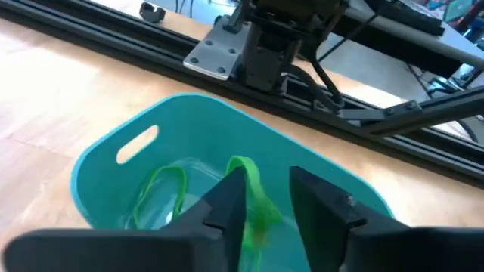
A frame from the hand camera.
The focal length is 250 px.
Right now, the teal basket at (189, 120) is 8.3 cm from the gripper tips.
